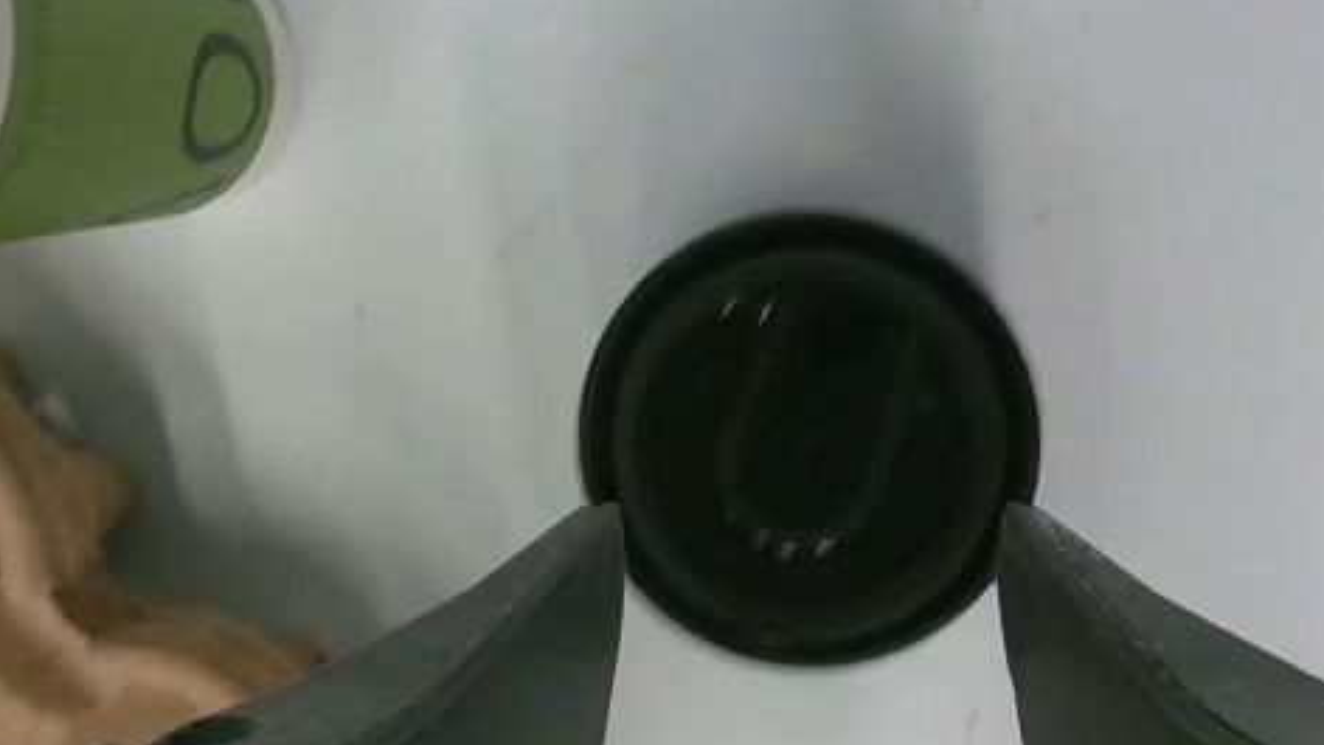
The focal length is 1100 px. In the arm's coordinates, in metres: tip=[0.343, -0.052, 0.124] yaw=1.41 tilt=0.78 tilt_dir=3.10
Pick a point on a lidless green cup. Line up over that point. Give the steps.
Lidless green cup: at (74, 29)
Spot straight below the gripper: (850, 449)
Offset right in the image ≈ -0.119 m
Offset up in the image ≈ 0.073 m
Image right, in the arm's axes = (cos(yaw), sin(yaw)) = (cos(1.41), sin(1.41)) = (0.160, 0.987)
Image up, in the arm's axes = (-sin(yaw), cos(yaw)) = (-0.987, 0.160)
Move = offset right × image right + offset up × image up = -0.119 × (0.160, 0.987) + 0.073 × (-0.987, 0.160) = (-0.091, -0.106) m
Target = tip + move = (0.343, -0.052) + (-0.091, -0.106) = (0.252, -0.158) m
Length of the move = √((-0.091)² + (-0.106)²) = 0.140 m
Lined up already (within 0.02 m)? 0.140 ≥ 0.02, so no
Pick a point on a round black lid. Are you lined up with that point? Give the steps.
Round black lid: at (810, 437)
Spot straight below the gripper: (850, 449)
Offset right in the image ≈ -0.007 m
Offset up in the image ≈ 0.002 m
Image right, in the arm's axes = (cos(yaw), sin(yaw)) = (cos(1.41), sin(1.41)) = (0.160, 0.987)
Image up, in the arm's axes = (-sin(yaw), cos(yaw)) = (-0.987, 0.160)
Move = offset right × image right + offset up × image up = -0.007 × (0.160, 0.987) + 0.002 × (-0.987, 0.160) = (-0.003, -0.007) m
Target = tip + move = (0.343, -0.052) + (-0.003, -0.007) = (0.340, -0.059) m
Length of the move = √((-0.003)² + (-0.007)²) = 0.008 m
Lined up (within 0.02 m)? 0.008 < 0.02, so yes
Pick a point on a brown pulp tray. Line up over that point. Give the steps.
Brown pulp tray: at (18, 619)
Spot straight below the gripper: (850, 449)
Offset right in the image ≈ -0.173 m
Offset up in the image ≈ -0.037 m
Image right, in the arm's axes = (cos(yaw), sin(yaw)) = (cos(1.41), sin(1.41)) = (0.160, 0.987)
Image up, in the arm's axes = (-sin(yaw), cos(yaw)) = (-0.987, 0.160)
Move = offset right × image right + offset up × image up = -0.173 × (0.160, 0.987) + (-0.037) × (-0.987, 0.160) = (0.009, -0.177) m
Target = tip + move = (0.343, -0.052) + (0.009, -0.177) = (0.352, -0.229) m
Length of the move = √(0.009² + (-0.177)²) = 0.177 m
Lined up already (within 0.02 m)? 0.177 ≥ 0.02, so no
